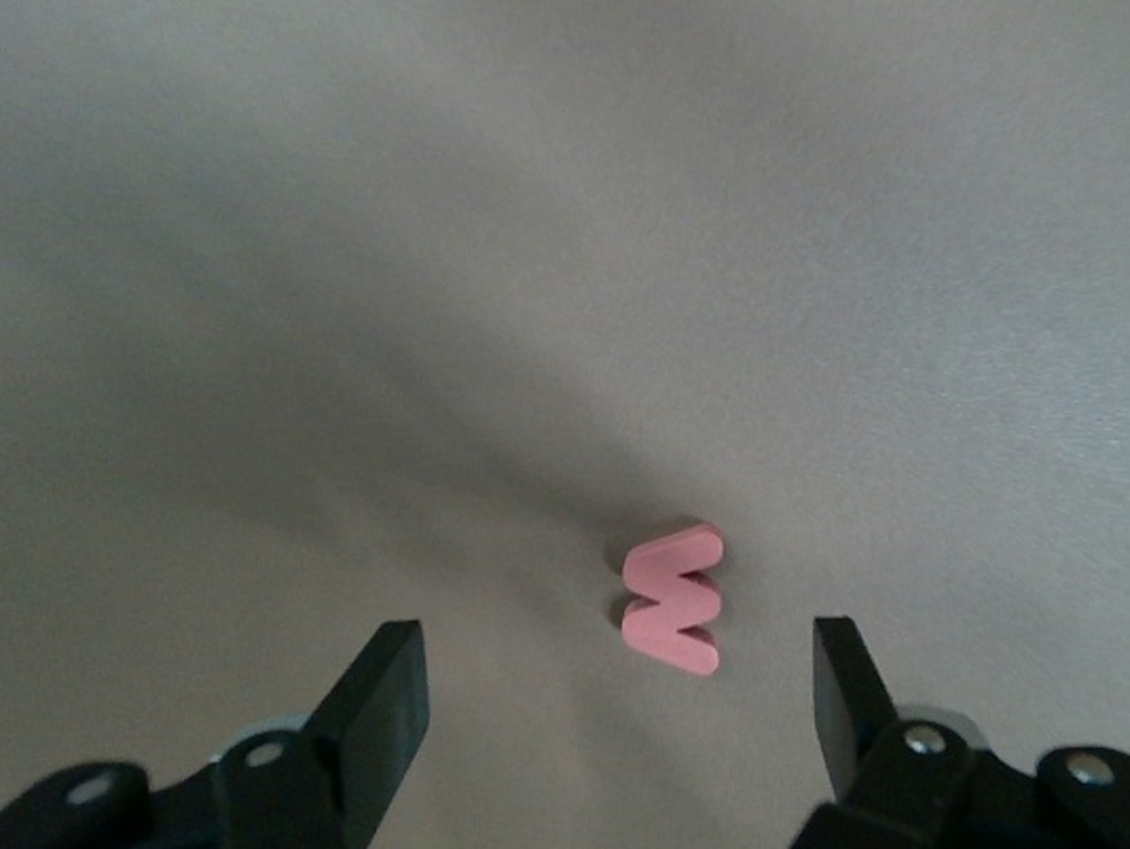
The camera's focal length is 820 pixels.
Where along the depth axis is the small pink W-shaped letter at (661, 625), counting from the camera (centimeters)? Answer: 20.2 centimeters.
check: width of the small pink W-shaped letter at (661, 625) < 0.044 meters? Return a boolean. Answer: True
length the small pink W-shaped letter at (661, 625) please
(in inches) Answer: Approximately 1.3 inches.
